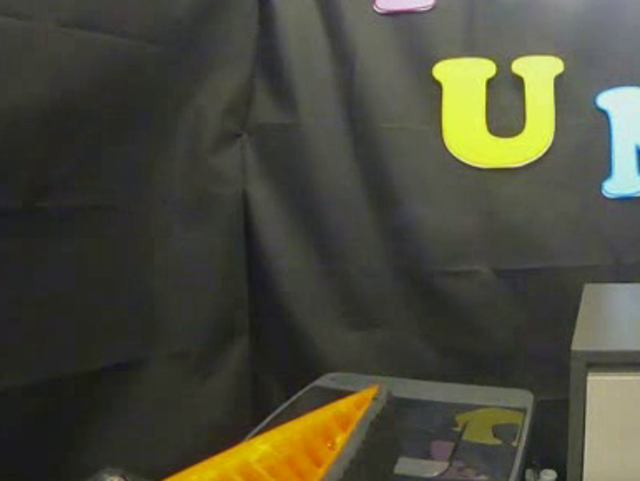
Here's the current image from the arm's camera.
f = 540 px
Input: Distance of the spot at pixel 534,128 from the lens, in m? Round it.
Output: 1.00 meters, roughly.
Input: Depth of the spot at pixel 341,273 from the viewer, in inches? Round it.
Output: That's 43 inches.
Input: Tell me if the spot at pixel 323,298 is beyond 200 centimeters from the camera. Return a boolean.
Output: false
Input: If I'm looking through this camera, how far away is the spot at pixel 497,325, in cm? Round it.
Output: 101 centimeters, roughly.
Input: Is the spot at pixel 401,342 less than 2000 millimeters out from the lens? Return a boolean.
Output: true
